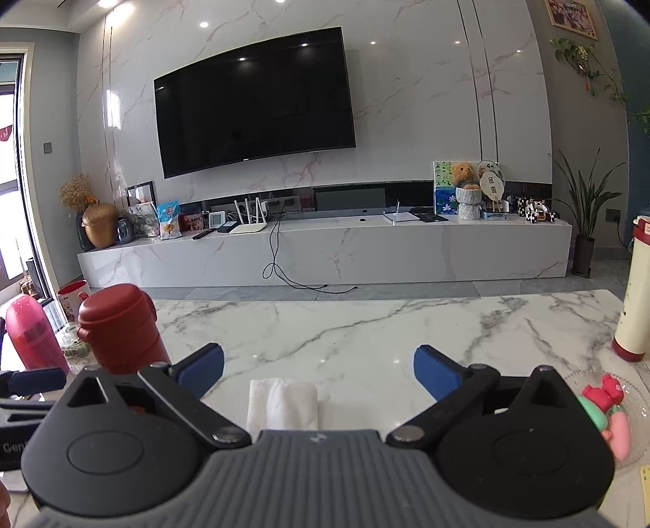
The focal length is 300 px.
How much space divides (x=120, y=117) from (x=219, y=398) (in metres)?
2.410

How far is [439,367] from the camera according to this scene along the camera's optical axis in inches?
4.14

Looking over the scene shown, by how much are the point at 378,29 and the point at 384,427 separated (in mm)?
1848

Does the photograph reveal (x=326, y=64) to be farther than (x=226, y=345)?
Yes

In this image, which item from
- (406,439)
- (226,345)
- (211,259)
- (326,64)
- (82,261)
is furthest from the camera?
(82,261)

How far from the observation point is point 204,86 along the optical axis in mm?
1481

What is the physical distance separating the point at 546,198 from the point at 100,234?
3.087m

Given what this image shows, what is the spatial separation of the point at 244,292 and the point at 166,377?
1622 millimetres

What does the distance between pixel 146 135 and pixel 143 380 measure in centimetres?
230.9

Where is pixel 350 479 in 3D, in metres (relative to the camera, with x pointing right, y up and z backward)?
(0.005, -0.036, -0.044)

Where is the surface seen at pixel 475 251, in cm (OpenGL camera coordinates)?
(79.3, 11.4, -140.9)

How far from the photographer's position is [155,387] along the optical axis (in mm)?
71

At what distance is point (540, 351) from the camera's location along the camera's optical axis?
0.327 m

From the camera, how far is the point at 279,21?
1343 mm

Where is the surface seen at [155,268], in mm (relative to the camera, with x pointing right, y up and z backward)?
(-1092, 38, -1808)

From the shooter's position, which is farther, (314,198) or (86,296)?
(314,198)

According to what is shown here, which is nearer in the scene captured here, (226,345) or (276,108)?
(226,345)

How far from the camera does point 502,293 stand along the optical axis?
1322 millimetres

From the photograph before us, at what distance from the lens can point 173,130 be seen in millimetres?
1610

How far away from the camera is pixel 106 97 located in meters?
1.683

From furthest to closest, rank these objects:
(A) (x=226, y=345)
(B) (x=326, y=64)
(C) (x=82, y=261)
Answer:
(C) (x=82, y=261) → (B) (x=326, y=64) → (A) (x=226, y=345)

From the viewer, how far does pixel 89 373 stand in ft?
0.226

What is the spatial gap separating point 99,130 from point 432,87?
2.478 m
